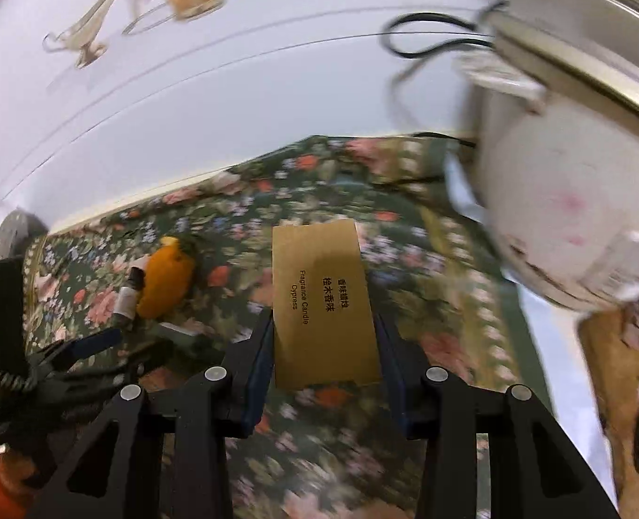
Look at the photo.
Q1. camera to point (313,439) distance pls
[cm] Leave out the unit.
A1. 18.7

Q2. I need to know which of point (507,109) and point (558,343) is farther from the camera.
A2. point (558,343)

Q3. what depth is point (450,65) at
[cm] Leave out the unit.
A3. 23.5

Q4. quick check: point (308,332) or point (399,239) closer to cam?
A4. point (308,332)

Q5. Point (128,112) — depth in cm? Leave out the unit.
A5. 25.3

Q6. Tell me how far it is between point (399,239) and point (507,109). [cm] Leave out the unit.
A6. 15.9

Q7. Measure how far point (313,439) and point (128,112) are from each other. [cm] Leave out the unit.
A7. 38.3

Q8. Tell me the distance between point (450,65) and point (308,332). [cm] Leave out the unit.
A8. 30.4

